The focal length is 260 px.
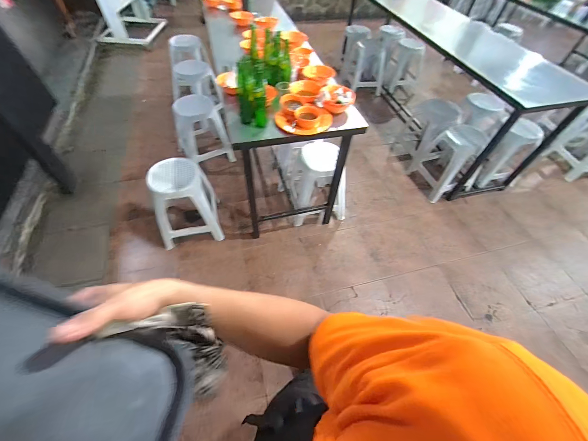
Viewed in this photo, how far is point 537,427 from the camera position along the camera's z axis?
12.2cm

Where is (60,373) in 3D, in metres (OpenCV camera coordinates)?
(-0.230, 0.151, 0.253)

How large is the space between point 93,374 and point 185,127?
6.826 ft

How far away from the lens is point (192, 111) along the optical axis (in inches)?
77.47

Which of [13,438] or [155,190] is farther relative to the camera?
[155,190]

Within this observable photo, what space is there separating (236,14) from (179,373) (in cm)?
237.6

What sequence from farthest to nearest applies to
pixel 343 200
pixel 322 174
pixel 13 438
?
pixel 343 200
pixel 322 174
pixel 13 438

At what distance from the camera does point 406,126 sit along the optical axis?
2497 mm

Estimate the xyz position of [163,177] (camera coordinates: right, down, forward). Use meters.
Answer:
(-0.704, -0.230, 1.384)

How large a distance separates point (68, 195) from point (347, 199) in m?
2.096

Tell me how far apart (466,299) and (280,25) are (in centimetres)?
231.8

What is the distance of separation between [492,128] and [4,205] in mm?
3699

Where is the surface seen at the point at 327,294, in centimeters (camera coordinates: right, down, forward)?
(20.3, 44.6, 153.6)

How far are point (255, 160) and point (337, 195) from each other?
0.841 metres

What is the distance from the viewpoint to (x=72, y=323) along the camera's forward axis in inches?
9.06

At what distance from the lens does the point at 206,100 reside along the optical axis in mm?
1959

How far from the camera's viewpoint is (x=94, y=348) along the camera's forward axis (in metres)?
0.280

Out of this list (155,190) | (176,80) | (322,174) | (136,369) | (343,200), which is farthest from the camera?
(176,80)

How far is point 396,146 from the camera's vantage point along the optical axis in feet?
7.947

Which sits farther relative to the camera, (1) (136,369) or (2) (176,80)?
(2) (176,80)

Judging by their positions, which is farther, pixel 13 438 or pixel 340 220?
pixel 340 220

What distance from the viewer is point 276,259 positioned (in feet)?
5.462

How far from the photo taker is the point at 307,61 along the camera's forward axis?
4.762 ft
